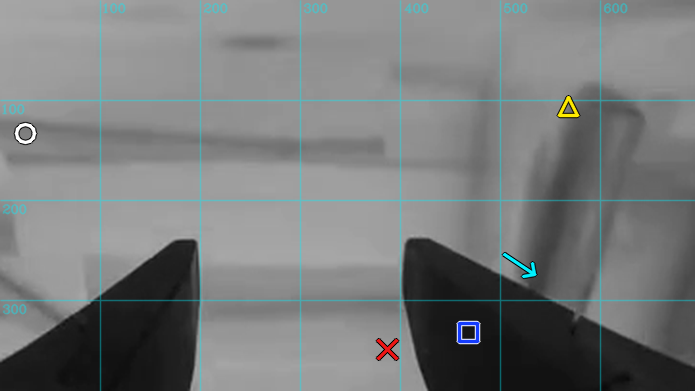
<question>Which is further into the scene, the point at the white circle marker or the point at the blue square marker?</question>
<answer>The point at the white circle marker.</answer>
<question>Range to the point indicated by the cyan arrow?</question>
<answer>Roughly 262 millimetres.</answer>
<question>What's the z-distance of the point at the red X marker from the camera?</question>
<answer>Roughly 272 millimetres.</answer>
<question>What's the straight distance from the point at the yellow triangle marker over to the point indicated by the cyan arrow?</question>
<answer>Roughly 67 millimetres.</answer>
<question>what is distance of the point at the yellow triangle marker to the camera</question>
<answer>Roughly 241 millimetres.</answer>
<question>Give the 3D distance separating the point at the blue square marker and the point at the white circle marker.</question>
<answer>Roughly 205 millimetres.</answer>
